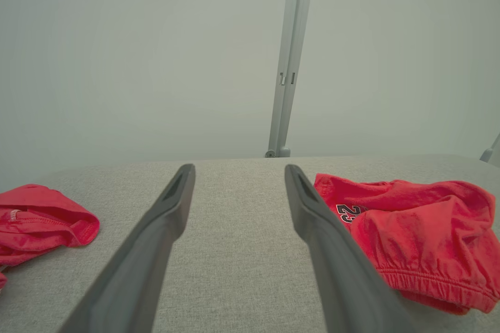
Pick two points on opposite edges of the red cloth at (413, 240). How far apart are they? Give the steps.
Actual size ≈ 12.3 cm
Edge pixels: (410, 299), (416, 183)
Size in the image = sqrt((416 - 410)^2 + (299 - 183)^2) = 116 px
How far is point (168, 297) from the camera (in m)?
0.221
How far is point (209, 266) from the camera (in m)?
0.251
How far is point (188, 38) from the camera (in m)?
0.611
